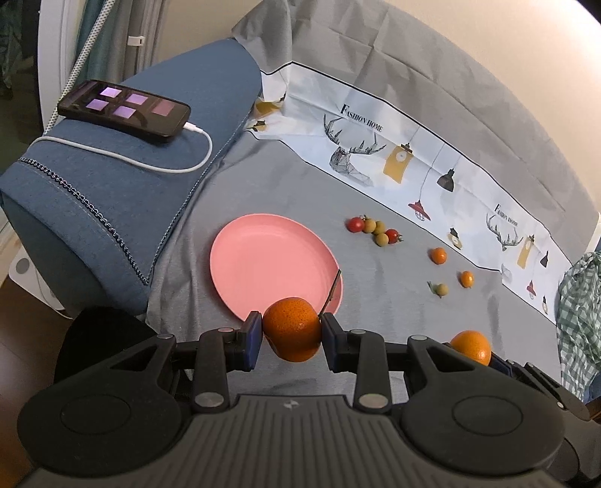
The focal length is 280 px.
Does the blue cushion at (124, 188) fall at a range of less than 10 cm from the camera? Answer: nope
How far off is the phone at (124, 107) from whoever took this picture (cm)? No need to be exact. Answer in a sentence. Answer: The distance between the lens and the phone at (124, 107) is 24 cm.
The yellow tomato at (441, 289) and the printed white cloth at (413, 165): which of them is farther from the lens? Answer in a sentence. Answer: Of the yellow tomato at (441, 289) and the printed white cloth at (413, 165), the camera is farther from the printed white cloth.
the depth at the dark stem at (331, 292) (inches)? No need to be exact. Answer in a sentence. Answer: The dark stem at (331, 292) appears at a camera distance of 16 in.
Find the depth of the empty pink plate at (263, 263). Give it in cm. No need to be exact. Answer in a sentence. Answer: From the lens, the empty pink plate at (263, 263) is about 40 cm away.
